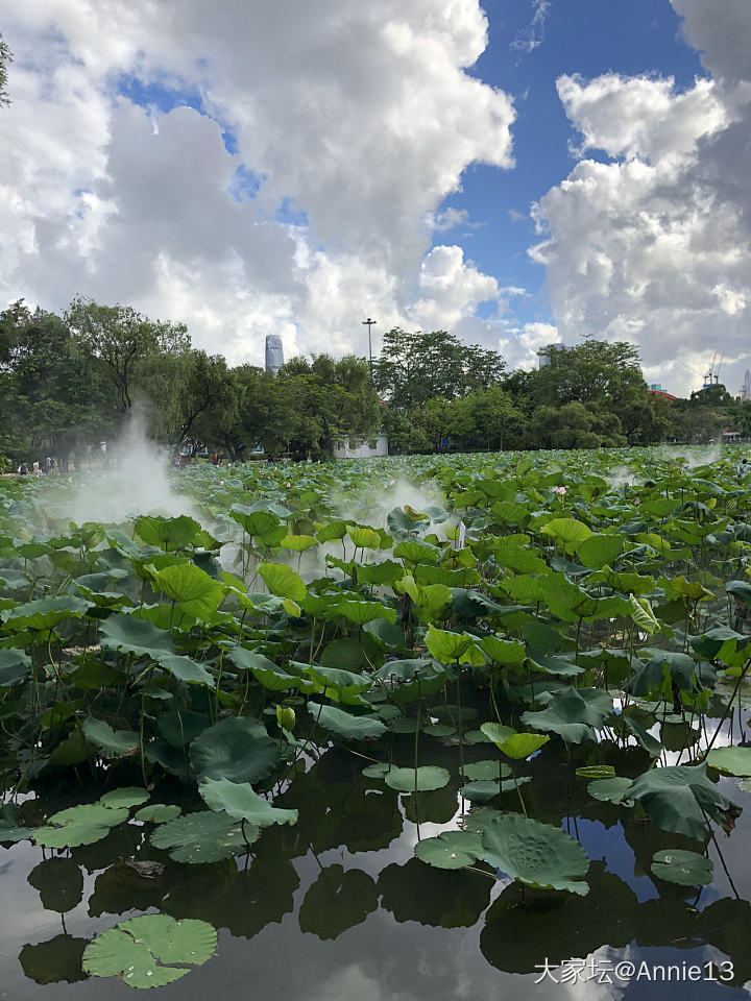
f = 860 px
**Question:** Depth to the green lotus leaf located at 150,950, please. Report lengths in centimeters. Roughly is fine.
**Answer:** ~221 cm

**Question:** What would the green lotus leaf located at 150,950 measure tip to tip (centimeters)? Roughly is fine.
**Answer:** ~35 cm

